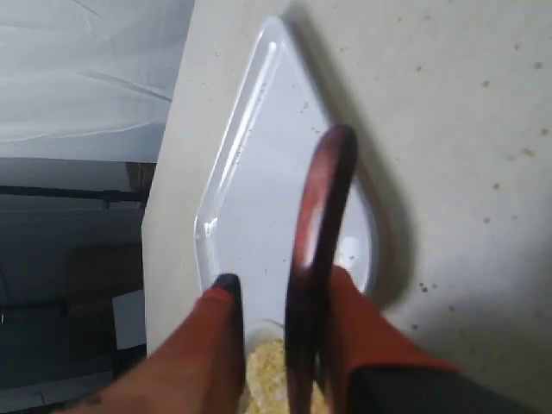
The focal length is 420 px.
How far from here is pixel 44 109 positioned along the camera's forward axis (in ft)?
2.480

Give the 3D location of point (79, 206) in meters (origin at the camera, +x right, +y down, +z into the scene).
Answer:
(-0.684, 0.061, 1.503)

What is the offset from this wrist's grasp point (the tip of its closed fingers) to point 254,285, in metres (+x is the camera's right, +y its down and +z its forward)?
(-0.016, 0.035, 0.181)

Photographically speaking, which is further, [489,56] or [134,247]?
[134,247]

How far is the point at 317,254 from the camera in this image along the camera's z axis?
76 millimetres

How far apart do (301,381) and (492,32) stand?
0.115 metres

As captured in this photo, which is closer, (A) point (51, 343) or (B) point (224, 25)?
(B) point (224, 25)

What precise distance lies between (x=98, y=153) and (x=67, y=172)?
0.169m

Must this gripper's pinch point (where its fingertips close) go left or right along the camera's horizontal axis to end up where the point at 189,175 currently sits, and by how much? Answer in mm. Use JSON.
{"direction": "left", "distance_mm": 104}

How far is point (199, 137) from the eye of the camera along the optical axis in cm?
46.3

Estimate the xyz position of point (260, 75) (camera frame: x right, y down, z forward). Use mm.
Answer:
(-10, -78, 293)

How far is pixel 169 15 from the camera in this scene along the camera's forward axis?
25.74 inches

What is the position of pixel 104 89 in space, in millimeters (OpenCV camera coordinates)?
(-296, -174, 746)

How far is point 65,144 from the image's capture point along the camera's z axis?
831 mm

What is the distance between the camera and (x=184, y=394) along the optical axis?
0.064 meters

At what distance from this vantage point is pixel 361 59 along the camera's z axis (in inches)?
7.59

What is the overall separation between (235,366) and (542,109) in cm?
10.6

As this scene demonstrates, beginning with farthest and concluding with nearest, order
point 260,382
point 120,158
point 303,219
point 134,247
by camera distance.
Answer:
point 134,247 > point 120,158 > point 260,382 > point 303,219

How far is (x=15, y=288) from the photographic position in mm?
1882

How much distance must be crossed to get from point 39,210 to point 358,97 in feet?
5.063

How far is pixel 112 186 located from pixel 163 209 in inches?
18.65

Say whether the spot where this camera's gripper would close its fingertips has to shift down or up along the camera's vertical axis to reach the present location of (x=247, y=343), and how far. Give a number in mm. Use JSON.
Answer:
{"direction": "down", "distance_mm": 29}

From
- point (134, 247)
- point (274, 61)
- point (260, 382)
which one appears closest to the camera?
point (260, 382)

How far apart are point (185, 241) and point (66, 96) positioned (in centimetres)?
40.5

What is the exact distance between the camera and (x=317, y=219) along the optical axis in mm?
74

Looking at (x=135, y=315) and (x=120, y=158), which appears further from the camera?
(x=135, y=315)

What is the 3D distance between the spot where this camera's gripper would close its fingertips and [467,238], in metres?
0.065
